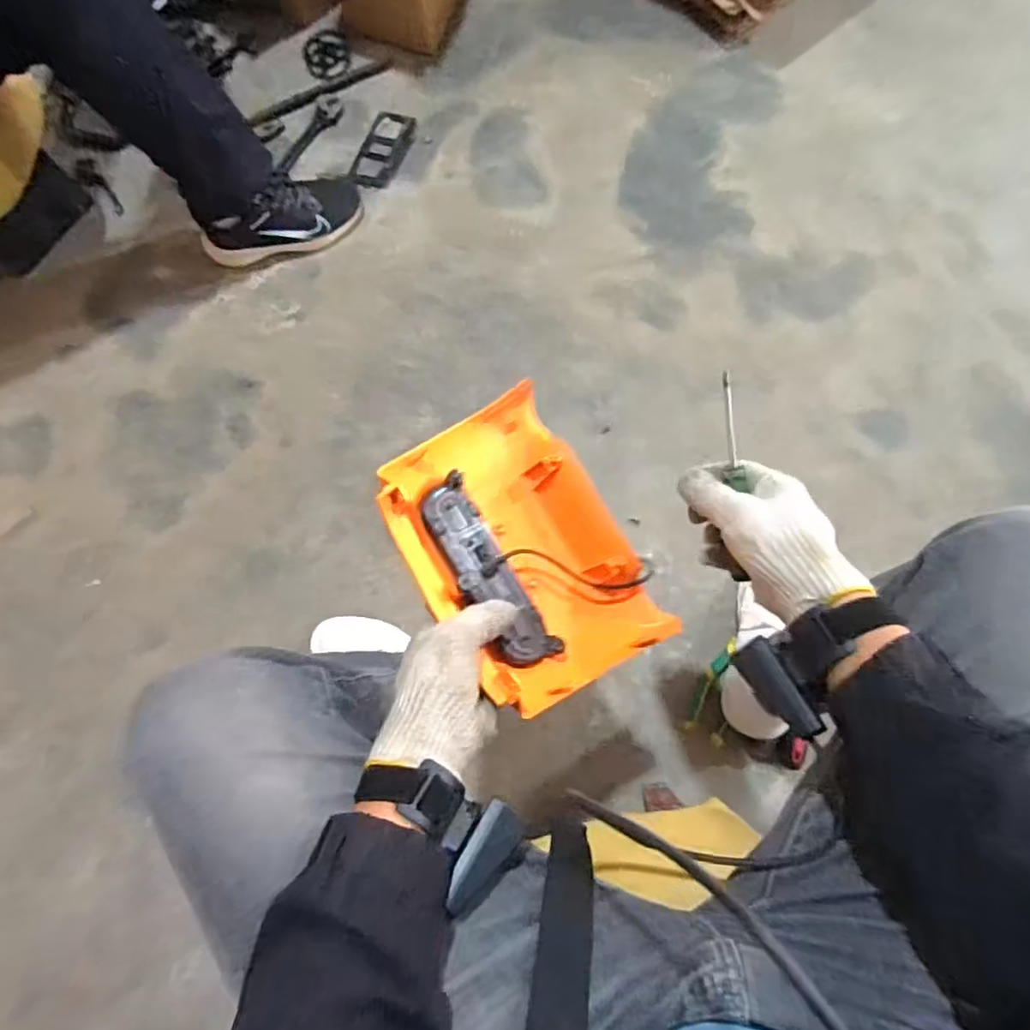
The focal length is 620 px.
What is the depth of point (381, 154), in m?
1.016
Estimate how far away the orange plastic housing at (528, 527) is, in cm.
49.8
